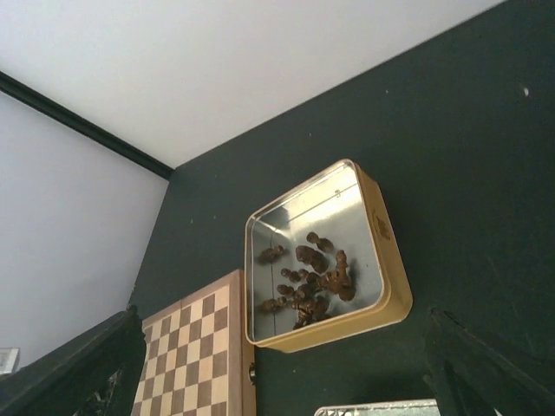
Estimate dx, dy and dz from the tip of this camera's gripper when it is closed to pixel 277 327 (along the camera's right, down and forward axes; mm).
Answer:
(1, 108, 311)

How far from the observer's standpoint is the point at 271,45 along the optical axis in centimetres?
55.8

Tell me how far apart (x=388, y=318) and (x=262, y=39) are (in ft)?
1.519

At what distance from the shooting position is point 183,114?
2.494 feet

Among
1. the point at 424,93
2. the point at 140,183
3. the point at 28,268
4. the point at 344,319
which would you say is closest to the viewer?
the point at 344,319

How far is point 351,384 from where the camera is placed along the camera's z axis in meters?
0.339

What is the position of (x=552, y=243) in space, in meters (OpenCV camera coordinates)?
(0.227, 0.028, 0.274)

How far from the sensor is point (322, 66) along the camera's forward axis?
57.9cm

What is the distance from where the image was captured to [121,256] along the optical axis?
34.11 inches

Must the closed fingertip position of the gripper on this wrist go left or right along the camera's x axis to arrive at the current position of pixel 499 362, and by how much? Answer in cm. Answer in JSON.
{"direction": "right", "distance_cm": 3.9}

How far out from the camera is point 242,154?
2.316 feet

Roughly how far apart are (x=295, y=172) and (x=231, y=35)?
250 mm

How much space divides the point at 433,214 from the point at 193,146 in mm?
653

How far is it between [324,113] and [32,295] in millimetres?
711

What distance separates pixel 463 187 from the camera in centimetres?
34.5

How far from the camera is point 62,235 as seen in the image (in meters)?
0.779

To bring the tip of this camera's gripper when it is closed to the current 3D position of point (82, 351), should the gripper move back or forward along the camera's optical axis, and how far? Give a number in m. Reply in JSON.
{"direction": "back", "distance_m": 0.029}

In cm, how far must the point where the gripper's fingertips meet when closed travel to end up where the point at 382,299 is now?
22.7

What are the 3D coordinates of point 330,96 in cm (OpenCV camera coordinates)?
(9.7, -19.2, 57.7)

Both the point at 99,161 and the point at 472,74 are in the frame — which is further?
the point at 99,161

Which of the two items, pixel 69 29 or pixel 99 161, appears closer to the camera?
pixel 69 29

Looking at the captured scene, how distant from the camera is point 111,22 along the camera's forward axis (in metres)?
0.572

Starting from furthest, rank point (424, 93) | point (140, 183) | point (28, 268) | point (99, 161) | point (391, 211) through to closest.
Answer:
point (140, 183)
point (99, 161)
point (28, 268)
point (424, 93)
point (391, 211)

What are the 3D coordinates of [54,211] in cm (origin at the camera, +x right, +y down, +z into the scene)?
(-50.8, 0.5, 77.7)

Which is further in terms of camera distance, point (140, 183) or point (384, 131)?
point (140, 183)

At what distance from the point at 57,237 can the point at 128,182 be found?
0.225m

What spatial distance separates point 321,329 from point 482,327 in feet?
0.468
